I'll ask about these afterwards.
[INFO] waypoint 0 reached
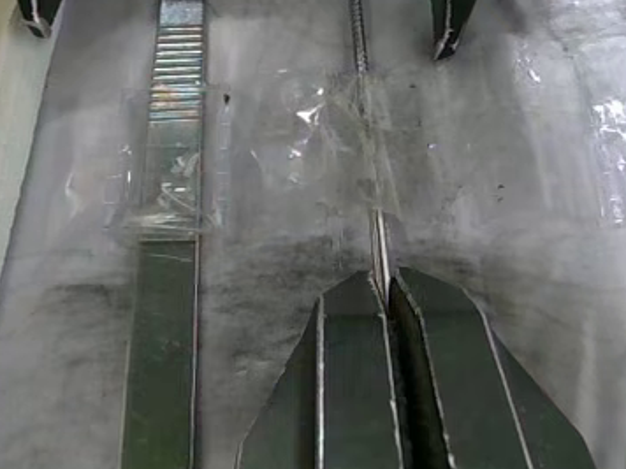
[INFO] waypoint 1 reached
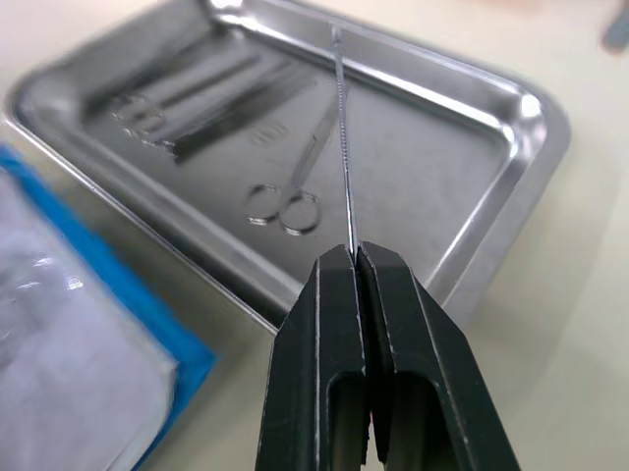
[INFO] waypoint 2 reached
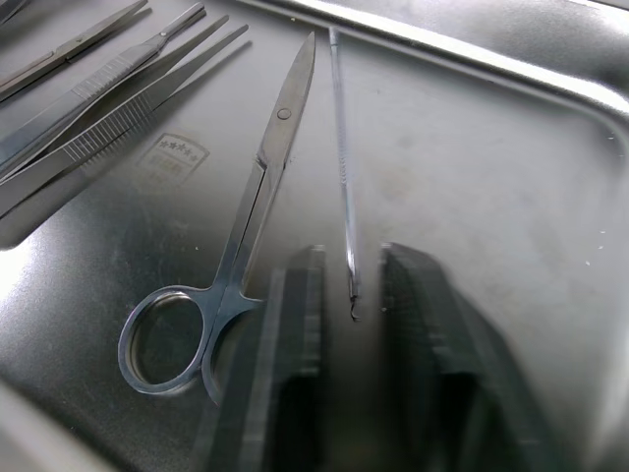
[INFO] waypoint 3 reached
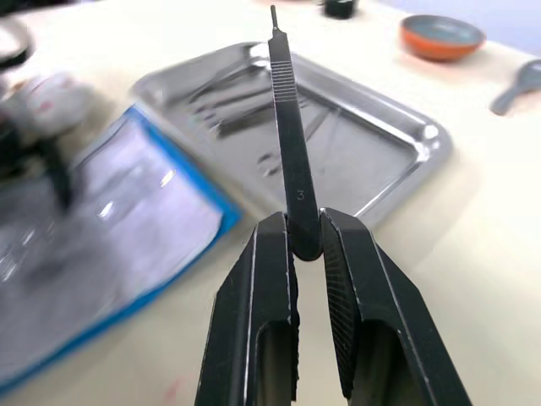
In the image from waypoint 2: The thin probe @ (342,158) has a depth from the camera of 12.2 cm.
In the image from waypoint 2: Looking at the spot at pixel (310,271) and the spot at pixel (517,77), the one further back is the spot at pixel (517,77).
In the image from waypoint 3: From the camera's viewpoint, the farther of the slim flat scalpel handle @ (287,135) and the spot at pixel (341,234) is the slim flat scalpel handle @ (287,135).
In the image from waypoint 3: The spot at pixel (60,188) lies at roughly 26.2 cm from the camera.
